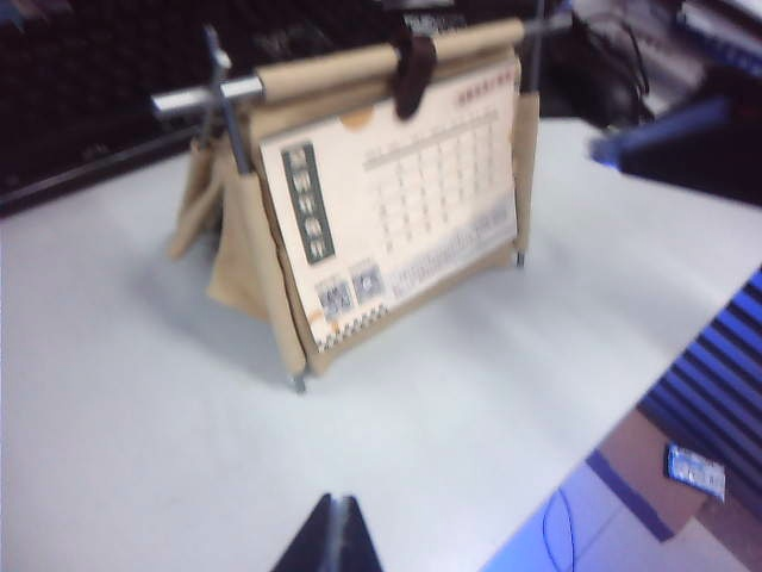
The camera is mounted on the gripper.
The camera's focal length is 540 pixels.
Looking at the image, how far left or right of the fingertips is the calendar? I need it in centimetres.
Taken left-right from the claw, the calendar is located 0.7cm to the right.
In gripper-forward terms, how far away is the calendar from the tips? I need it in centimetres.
The approach-axis offset between the TCP and the calendar is 20.5cm.
